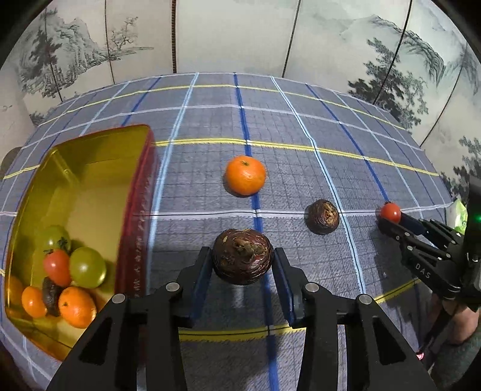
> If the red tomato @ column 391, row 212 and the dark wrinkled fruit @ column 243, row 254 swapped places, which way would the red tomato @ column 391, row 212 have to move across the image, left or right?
Left.
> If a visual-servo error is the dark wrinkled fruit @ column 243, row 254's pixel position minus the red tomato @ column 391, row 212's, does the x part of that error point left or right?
Left.
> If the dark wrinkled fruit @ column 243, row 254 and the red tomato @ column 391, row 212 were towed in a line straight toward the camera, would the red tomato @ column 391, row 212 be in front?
No.
